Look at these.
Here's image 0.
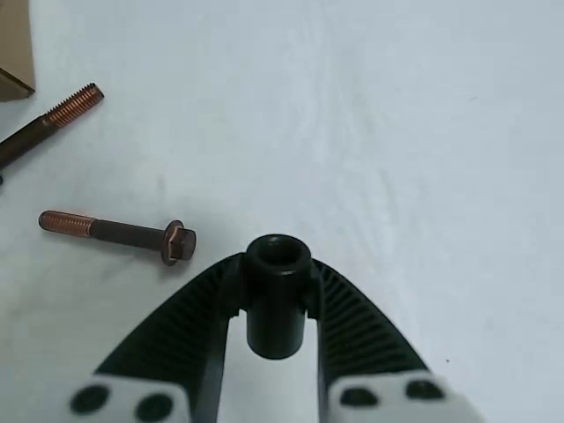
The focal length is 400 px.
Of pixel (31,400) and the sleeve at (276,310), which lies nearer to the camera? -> sleeve at (276,310)
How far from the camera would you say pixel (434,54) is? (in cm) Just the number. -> 18.9
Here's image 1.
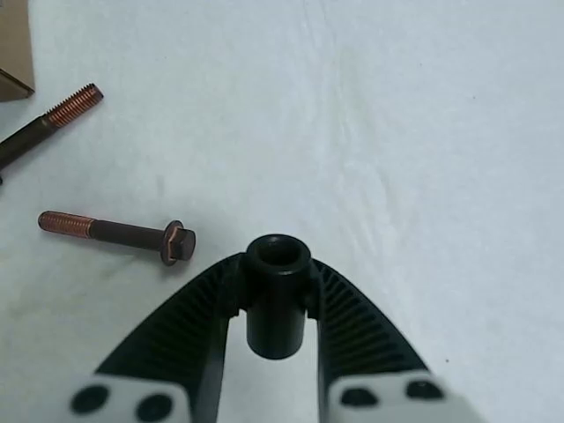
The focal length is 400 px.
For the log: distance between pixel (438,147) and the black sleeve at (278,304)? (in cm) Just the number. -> 11.1
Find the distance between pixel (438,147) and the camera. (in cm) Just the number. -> 18.4
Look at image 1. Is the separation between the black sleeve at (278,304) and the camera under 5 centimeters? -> nope
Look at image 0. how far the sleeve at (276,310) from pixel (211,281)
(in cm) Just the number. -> 2.3
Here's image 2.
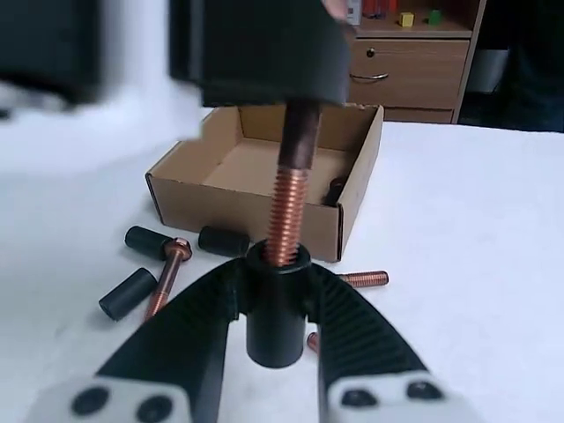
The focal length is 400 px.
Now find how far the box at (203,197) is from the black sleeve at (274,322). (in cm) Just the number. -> 17.1
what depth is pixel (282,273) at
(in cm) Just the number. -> 11.9
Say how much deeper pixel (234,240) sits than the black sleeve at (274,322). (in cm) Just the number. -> 16.0
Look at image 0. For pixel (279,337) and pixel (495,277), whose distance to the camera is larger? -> pixel (495,277)
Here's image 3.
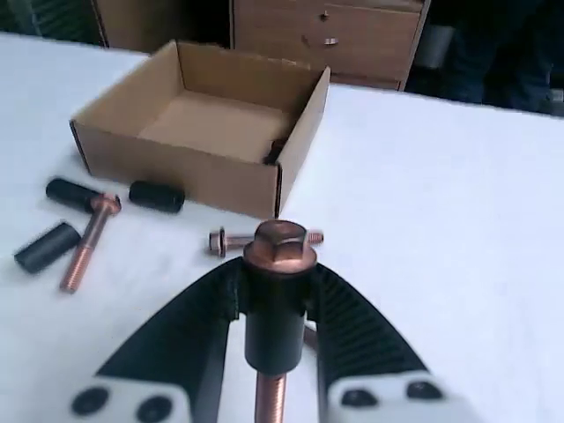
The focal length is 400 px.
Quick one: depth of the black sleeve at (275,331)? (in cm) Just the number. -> 12.8
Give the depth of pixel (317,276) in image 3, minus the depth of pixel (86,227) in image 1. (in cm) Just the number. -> -5.6
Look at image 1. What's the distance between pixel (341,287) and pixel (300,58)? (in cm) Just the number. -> 12.1
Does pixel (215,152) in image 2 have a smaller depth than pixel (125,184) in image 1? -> nope
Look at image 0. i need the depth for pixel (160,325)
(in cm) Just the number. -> 9.7
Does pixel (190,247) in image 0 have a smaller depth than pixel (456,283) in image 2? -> yep
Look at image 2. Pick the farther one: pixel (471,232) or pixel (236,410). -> pixel (471,232)
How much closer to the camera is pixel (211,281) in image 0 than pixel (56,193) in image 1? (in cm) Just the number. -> 7.5
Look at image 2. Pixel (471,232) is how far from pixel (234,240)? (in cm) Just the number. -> 18.1
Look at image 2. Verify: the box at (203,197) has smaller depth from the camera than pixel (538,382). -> nope
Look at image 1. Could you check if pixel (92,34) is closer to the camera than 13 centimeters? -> nope
